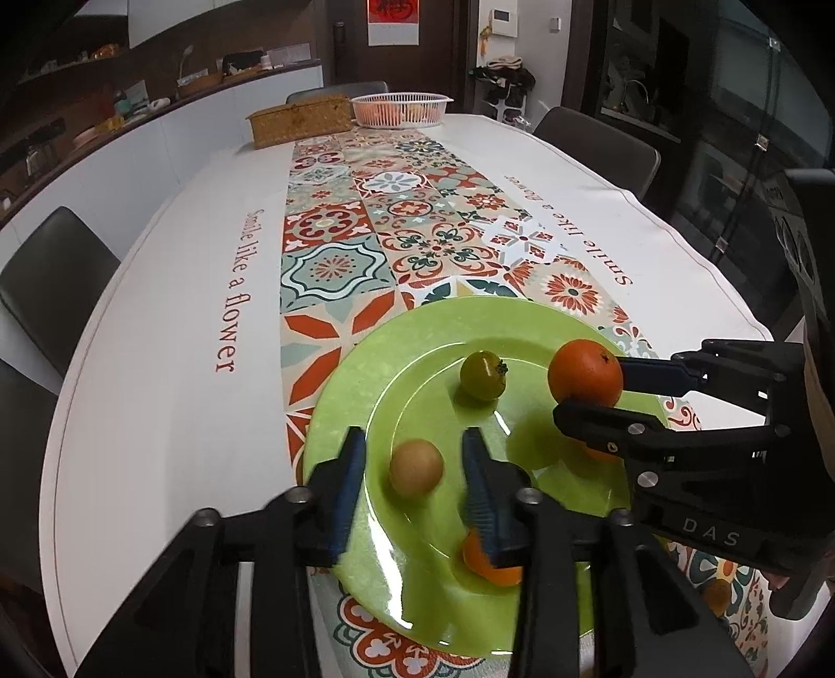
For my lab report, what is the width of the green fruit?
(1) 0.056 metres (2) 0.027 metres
(2)
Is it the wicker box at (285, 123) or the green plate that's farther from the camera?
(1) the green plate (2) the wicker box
(2)
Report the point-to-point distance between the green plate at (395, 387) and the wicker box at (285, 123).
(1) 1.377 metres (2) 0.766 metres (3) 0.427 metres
(2)
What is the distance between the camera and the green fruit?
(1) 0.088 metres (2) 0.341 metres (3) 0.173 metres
(3)
